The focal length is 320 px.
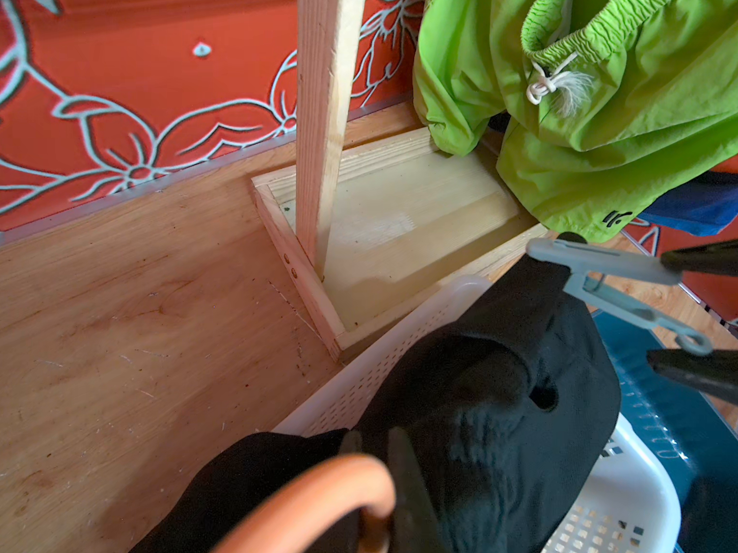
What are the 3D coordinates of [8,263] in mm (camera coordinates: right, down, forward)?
(-387, -14, 352)

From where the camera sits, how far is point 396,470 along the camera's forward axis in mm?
78

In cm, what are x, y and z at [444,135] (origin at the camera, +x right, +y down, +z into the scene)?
(12.6, -22.2, 53.3)

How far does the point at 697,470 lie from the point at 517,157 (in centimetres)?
44.5

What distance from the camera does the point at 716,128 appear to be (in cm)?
32.0

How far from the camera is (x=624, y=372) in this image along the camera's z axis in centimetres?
44.4

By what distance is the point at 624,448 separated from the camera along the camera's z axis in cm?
30.3

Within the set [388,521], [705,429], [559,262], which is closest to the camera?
[388,521]

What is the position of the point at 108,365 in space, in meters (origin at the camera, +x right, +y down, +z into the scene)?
(-0.261, 0.083, 0.331)

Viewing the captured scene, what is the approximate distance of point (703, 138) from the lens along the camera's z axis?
1.080ft

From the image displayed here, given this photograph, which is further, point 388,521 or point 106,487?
point 106,487

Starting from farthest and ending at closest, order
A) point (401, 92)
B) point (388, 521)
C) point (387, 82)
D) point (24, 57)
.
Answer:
point (401, 92) → point (387, 82) → point (24, 57) → point (388, 521)

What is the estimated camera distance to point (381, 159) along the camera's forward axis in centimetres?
51.0

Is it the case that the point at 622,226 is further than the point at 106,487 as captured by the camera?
Yes

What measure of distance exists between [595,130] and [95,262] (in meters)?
0.59

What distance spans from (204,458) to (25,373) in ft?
0.61

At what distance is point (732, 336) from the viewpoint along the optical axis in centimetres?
53.3

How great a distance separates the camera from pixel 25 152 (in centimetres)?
33.9

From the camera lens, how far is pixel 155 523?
0.29m

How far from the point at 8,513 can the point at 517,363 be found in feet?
1.33

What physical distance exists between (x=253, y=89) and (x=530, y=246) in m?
0.42

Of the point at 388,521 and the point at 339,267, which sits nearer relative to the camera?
the point at 388,521

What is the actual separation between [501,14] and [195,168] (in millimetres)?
444
